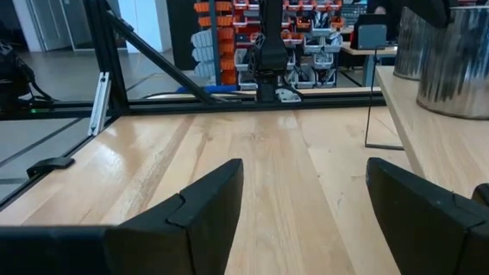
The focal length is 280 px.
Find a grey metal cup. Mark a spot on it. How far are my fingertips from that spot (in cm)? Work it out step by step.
Where the fingertips would meet: at (303, 168), depth ≈ 10.9 cm
Grey metal cup: at (470, 78), depth ≈ 22.1 cm
Forward = object depth − fingertip depth = 22.1 − 10.9 = 11.2 cm
Right of the fingertips ≈ 14.5 cm
Down from the fingertips ≈ -5.3 cm
Distance = √(forward² + right² + down²) = √(11.2² + 14.5² + (-5.3)²) = 19.1 cm
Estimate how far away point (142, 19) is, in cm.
388.9
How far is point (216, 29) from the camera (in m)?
2.38
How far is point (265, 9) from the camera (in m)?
0.59
